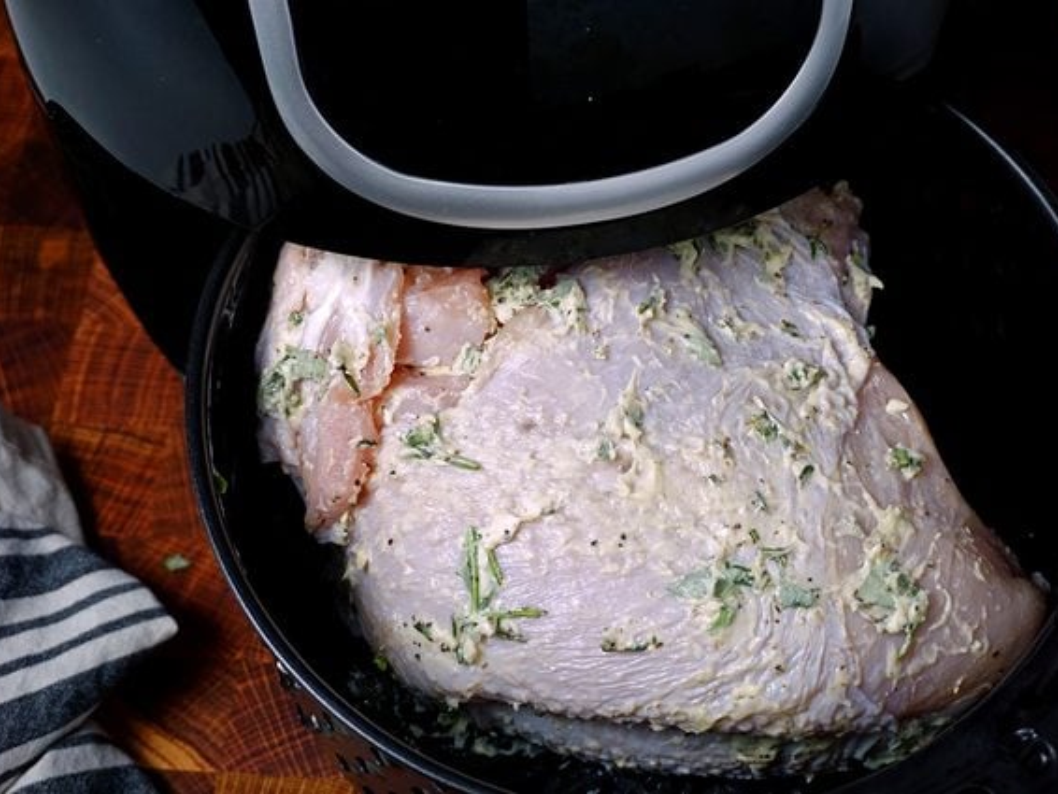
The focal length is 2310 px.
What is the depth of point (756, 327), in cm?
55.0
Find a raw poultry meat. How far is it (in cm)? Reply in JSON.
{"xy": [643, 499], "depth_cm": 52.4}
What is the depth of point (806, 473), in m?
0.529
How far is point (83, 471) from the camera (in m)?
0.670
